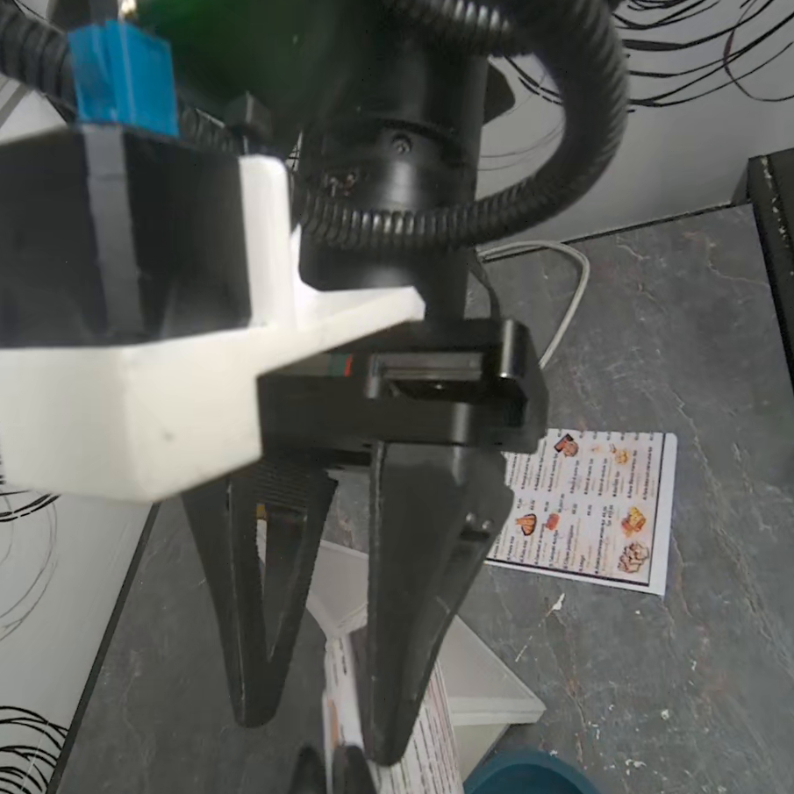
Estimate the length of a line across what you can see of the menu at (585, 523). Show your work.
Actual span ≈ 13.5 cm
Edges: (576, 578), (601, 432)
Span in pixels = √((601 − 576)² + (578 − 432)²) = 148 px
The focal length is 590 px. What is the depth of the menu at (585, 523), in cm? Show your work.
Distance from the camera = focal length × actual span ÷ span in pixels = 590 × 13.5 ÷ 148 = 53.8 cm
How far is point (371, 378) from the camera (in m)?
0.140
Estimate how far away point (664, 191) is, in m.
0.687
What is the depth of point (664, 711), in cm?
43.0
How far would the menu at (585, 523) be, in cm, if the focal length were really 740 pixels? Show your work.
Distance from the camera = focal length × actual span ÷ span in pixels = 740 × 13.5 ÷ 148 = 67.5 cm
